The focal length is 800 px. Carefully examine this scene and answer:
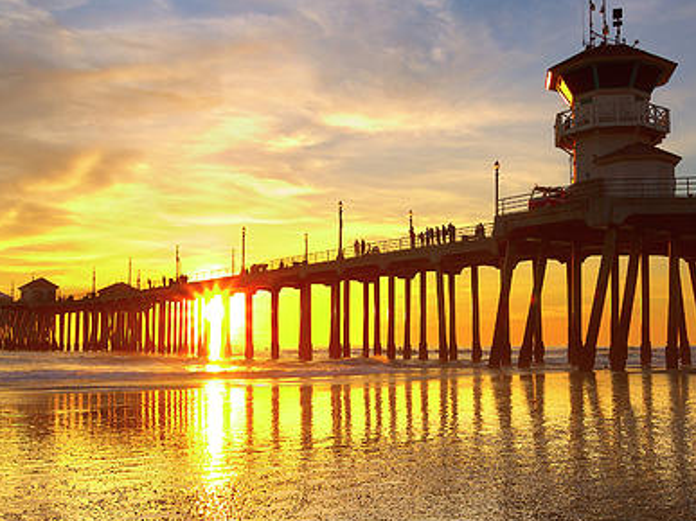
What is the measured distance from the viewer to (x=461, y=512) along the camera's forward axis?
22.8 feet

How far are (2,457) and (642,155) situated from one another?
34139 millimetres

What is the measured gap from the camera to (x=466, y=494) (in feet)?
25.6

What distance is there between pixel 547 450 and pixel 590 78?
34.2 metres

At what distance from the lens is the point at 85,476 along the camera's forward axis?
30.7 ft

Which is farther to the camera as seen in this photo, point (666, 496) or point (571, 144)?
point (571, 144)

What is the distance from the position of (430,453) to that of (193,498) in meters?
3.90

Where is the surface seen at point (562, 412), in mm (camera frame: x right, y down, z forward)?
(4432, 3156, 16181)

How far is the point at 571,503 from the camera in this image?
23.8 ft

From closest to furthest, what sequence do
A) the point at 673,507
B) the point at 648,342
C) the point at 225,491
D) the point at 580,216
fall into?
the point at 673,507
the point at 225,491
the point at 580,216
the point at 648,342

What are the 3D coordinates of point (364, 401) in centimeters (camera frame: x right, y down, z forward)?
(44, 367, 2041)

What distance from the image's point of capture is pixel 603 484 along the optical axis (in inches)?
324

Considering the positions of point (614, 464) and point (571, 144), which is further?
point (571, 144)

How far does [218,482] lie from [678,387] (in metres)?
18.0

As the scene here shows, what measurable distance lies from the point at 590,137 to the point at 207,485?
36796mm

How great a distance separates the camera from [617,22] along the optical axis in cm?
4599

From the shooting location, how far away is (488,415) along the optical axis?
1572 centimetres

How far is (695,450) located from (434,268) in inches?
1578

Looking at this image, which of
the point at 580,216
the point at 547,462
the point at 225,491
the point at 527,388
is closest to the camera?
the point at 225,491

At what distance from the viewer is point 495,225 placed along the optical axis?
38.6 meters

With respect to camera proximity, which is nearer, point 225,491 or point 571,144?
point 225,491

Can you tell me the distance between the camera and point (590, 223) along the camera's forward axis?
33.7 m

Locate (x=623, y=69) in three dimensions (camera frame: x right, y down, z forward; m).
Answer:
(14.01, -9.64, 40.67)
